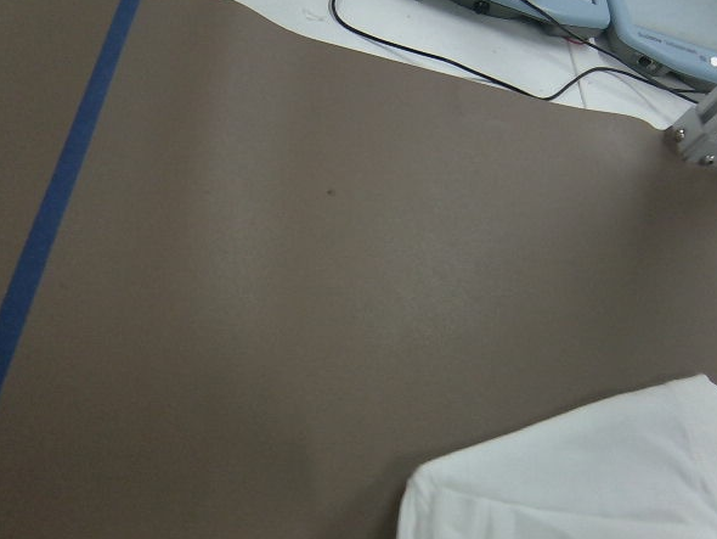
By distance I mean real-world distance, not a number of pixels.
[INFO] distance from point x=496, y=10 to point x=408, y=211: 16.4in.
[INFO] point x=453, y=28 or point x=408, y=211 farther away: Point x=453, y=28.
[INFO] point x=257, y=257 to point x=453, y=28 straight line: 17.0in.
